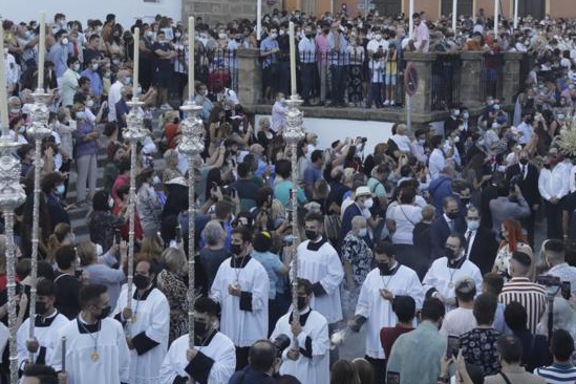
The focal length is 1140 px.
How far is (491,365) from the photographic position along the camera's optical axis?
7302 millimetres

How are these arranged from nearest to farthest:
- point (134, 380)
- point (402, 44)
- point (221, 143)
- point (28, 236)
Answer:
point (134, 380) → point (28, 236) → point (221, 143) → point (402, 44)

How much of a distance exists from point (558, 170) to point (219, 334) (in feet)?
26.6

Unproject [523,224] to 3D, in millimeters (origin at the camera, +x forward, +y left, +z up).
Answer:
(14280, -2933, -390)

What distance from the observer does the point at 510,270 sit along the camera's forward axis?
8926 millimetres

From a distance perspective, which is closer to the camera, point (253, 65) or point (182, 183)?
point (182, 183)

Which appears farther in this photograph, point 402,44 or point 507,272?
point 402,44

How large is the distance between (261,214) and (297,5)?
111ft

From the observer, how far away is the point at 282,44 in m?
22.7

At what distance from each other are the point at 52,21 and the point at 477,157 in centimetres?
1063

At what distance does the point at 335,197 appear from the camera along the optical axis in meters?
14.6

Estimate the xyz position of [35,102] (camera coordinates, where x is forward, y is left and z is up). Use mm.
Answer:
(6547, 1459, 519)

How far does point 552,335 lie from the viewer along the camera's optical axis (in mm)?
7025

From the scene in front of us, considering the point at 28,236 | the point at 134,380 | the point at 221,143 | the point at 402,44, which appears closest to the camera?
the point at 134,380

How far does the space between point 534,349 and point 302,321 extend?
1.68 metres

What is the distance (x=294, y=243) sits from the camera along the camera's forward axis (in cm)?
813

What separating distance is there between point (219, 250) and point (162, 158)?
6773 mm

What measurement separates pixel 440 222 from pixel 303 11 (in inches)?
1295

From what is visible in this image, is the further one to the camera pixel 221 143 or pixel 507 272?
pixel 221 143

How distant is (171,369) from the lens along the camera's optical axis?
789 cm

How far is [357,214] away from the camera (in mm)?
12653

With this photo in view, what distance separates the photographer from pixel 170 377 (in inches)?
313

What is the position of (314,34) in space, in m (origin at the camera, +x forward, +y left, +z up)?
(22.07, -0.52, 3.09)
